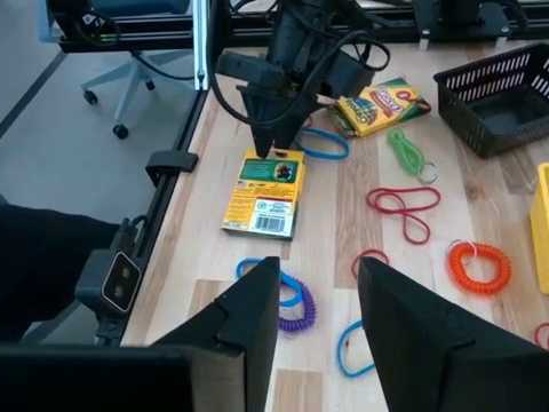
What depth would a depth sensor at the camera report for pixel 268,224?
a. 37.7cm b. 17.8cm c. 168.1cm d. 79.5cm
a
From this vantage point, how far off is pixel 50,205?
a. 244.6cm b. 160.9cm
b
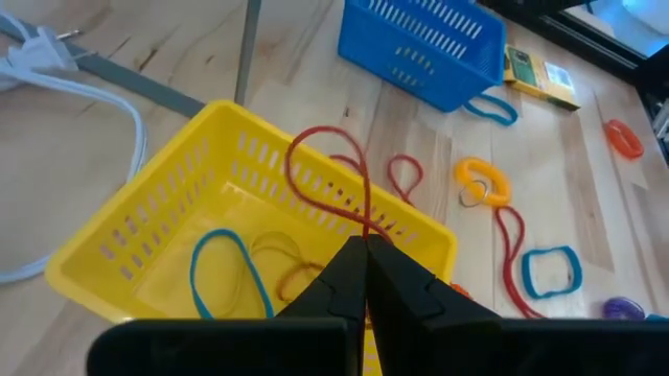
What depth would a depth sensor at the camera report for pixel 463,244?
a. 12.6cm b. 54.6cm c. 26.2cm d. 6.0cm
c
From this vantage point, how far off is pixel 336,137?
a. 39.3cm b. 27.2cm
b
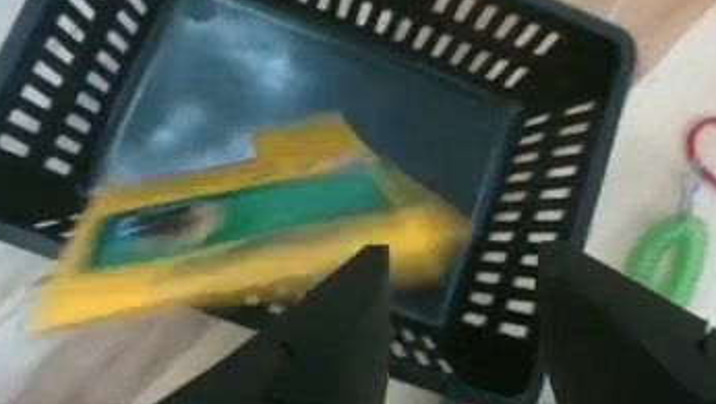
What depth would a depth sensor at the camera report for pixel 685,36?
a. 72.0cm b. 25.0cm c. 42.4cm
b
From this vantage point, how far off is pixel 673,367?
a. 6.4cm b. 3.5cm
a
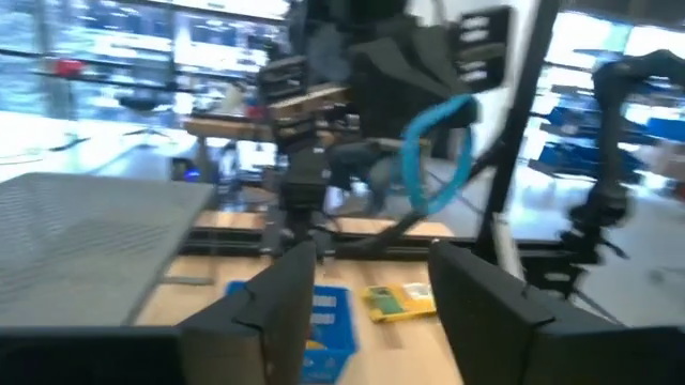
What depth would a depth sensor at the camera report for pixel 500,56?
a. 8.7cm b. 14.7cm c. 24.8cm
c
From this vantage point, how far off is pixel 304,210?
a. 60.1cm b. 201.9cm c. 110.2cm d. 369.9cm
a
